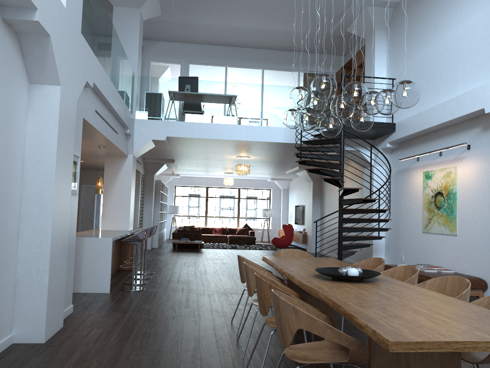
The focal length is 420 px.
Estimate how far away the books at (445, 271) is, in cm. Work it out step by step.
Edges: (437, 271), (453, 271)
Real size ≈ 28.1 cm
Size in the image = 453 - 437 = 16 px
Depth = focal length * real size / size in the image = 420 * 28.1 / 16 = 737.6 cm
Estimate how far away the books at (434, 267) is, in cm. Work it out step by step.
Edges: (423, 267), (444, 268)
Real size ≈ 36.7 cm
Size in the image = sqrt((444 - 423)^2 + (268 - 267)^2) = 21 px
Depth = focal length * real size / size in the image = 420 * 36.7 / 21 = 734.0 cm
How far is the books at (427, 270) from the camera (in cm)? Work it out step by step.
Edges: (420, 270), (437, 271)
Real size ≈ 29.1 cm
Size in the image = sqrt((437 - 420)^2 + (271 - 270)^2) = 17 px
Depth = focal length * real size / size in the image = 420 * 29.1 / 17 = 718.9 cm
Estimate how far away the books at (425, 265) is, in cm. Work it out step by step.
Edges: (415, 265), (434, 265)
Real size ≈ 34.4 cm
Size in the image = 434 - 415 = 19 px
Depth = focal length * real size / size in the image = 420 * 34.4 / 19 = 760.4 cm
